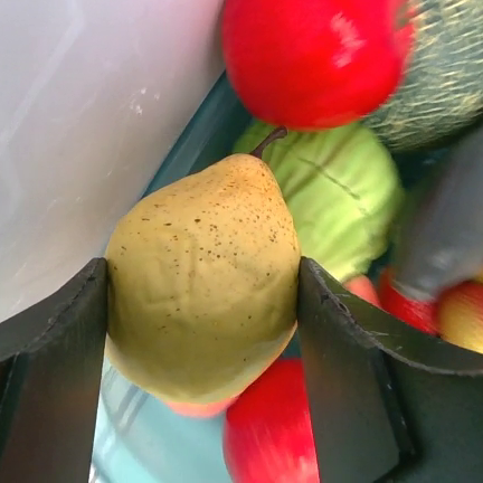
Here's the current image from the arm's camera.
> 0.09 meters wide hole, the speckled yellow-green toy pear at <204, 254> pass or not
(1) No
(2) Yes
2
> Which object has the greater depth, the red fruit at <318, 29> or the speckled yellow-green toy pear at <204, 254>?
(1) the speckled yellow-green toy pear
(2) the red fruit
2
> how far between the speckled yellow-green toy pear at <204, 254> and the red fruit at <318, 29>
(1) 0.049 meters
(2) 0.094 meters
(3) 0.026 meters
2
